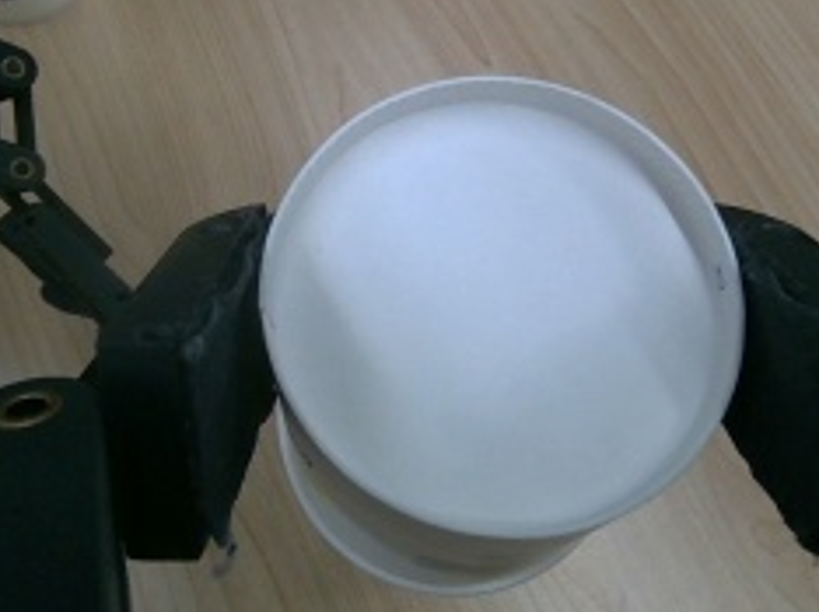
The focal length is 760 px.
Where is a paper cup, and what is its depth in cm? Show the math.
Pixel: (502, 295)
Edge pixels: (276, 363), (740, 298)
Apparent size = √((740 − 276)² + (363 − 298)²) = 469 px
Real size ≈ 5.1 cm
Depth = focal length × real size ÷ apparent size = 760 × 5.1 ÷ 469 = 8.3 cm
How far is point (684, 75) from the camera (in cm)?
32.0
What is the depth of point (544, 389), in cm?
8.2
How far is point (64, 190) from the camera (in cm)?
29.1
